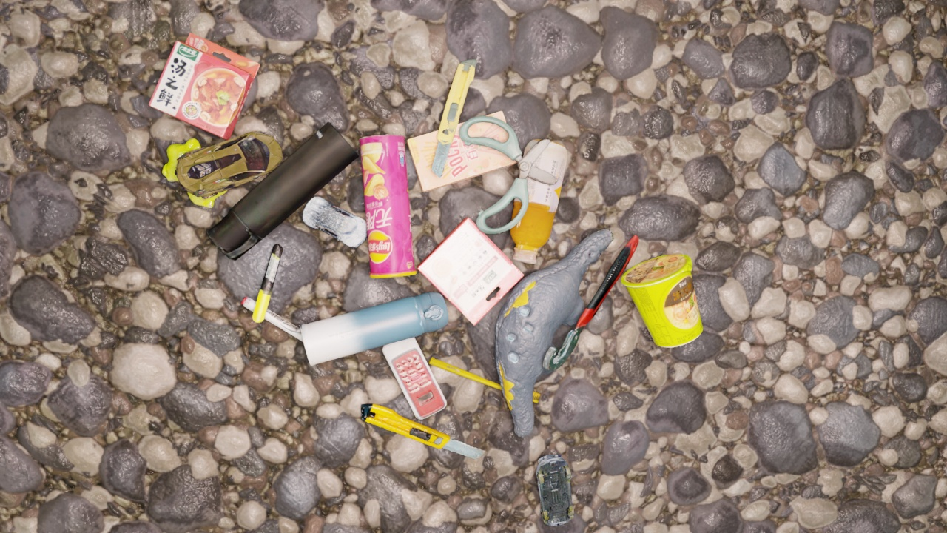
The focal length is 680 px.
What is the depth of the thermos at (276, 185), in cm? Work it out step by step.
Edges: (217, 247), (345, 137)
Physical size across the view ≈ 24.9 cm
Size in the image = √((345 - 217)² + (247 - 137)²) = 169 px
Distance = focal length · physical size / size in the image = 680 · 24.9 / 169 = 100.2 cm
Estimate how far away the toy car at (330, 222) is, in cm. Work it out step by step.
Edges: (304, 206), (366, 237)
Physical size across the view ≈ 10.6 cm
Size in the image = √((366 - 304)² + (237 - 206)²) = 69 px
Distance = focal length · physical size / size in the image = 680 · 10.6 / 69 = 104.5 cm
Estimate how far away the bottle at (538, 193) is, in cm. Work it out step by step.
Edges: (551, 140), (519, 261)
Physical size across the view ≈ 19.5 cm
Size in the image = √((551 - 519)² + (261 - 140)²) = 125 px
Distance = focal length · physical size / size in the image = 680 · 19.5 / 125 = 106.1 cm
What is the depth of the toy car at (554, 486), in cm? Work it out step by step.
Edges: (549, 454), (560, 525)
Physical size across the view ≈ 11.8 cm
Size in the image = √((560 - 549)² + (525 - 454)²) = 72 px
Distance = focal length · physical size / size in the image = 680 · 11.8 / 72 = 111.4 cm
